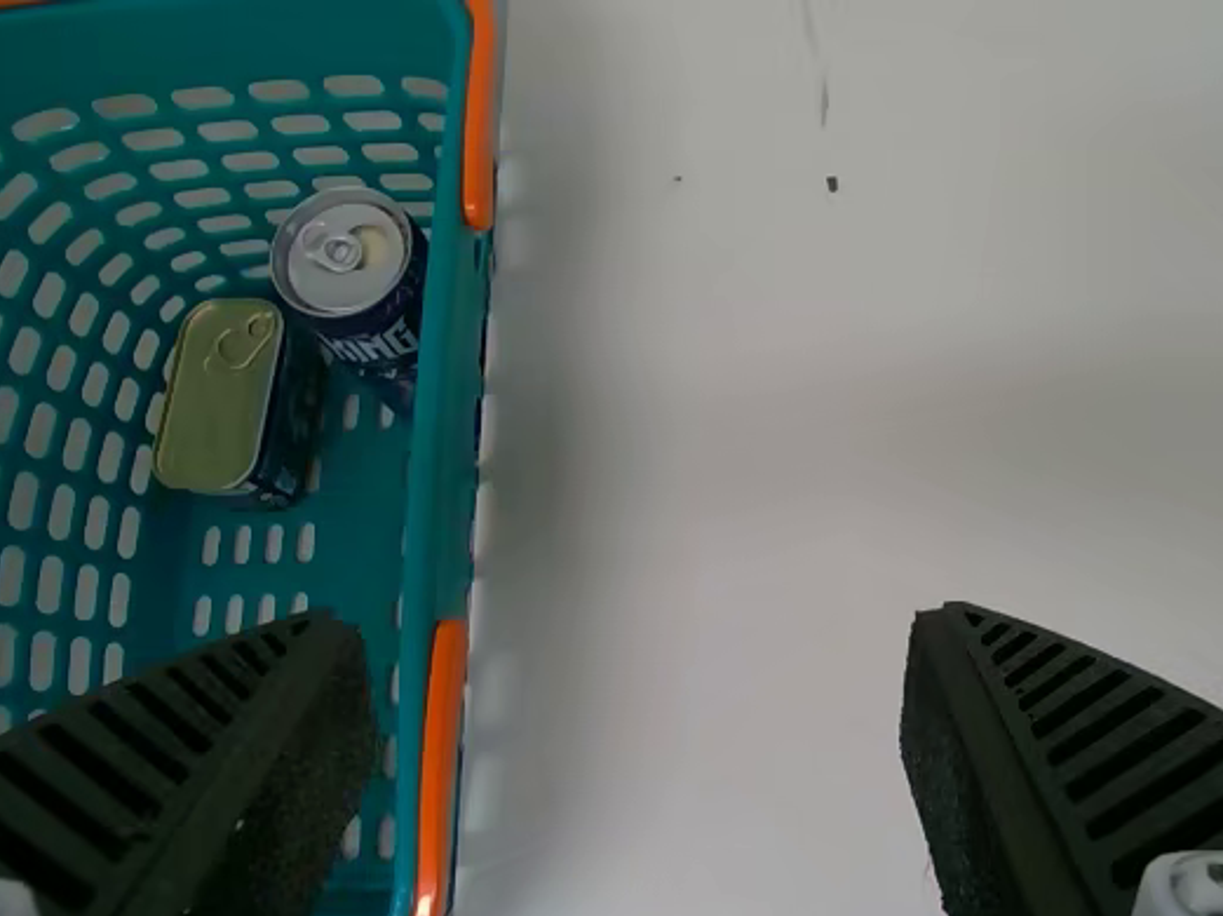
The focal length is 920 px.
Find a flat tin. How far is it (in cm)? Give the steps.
Pixel: (221, 398)
Endpoints: (223, 493), (261, 299)
Apparent size = sqrt((261 - 223)^2 + (493 - 299)^2) = 198 px
True size ≈ 10.1 cm
Distance = focal length * true size / apparent size = 920 * 10.1 / 198 = 46.9 cm
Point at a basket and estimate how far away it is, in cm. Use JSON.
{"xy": [437, 470], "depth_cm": 25.5}
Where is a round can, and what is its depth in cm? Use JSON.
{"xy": [350, 254], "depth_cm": 33.5}
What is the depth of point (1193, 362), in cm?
30.9
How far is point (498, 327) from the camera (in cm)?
33.7
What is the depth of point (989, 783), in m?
0.088
